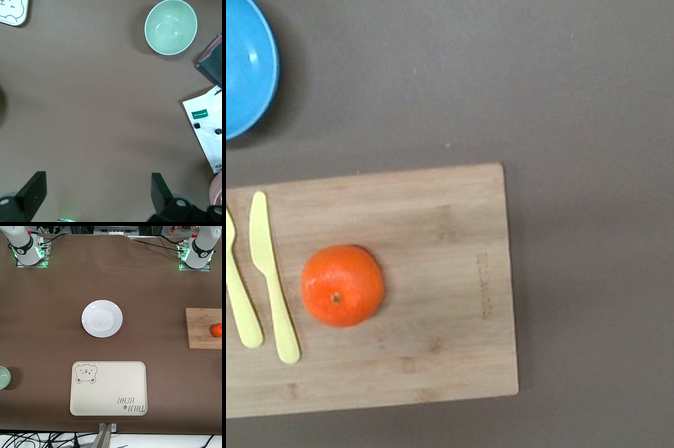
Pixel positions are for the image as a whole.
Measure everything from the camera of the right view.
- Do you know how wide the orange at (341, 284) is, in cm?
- 7.4 cm.
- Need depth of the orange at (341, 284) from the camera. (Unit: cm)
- 47.2 cm.
